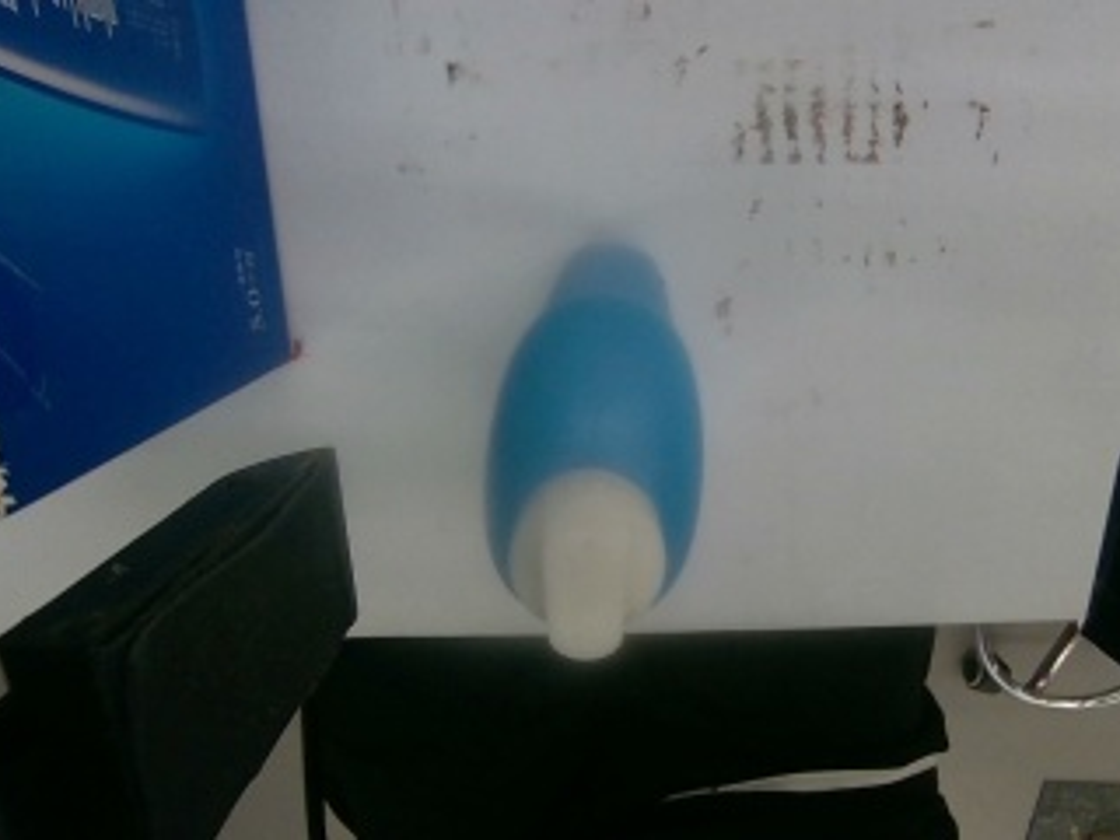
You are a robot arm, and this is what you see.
Can you estimate how wide the white cap actually is in millimeters? Just the number.
=> 32
From where this photo was taken, how far away is the white cap in millimeters? Just the number.
=> 155
Work out whether the blue bottle seen at (596,428) or the blue box is the more distant one.
=> blue box
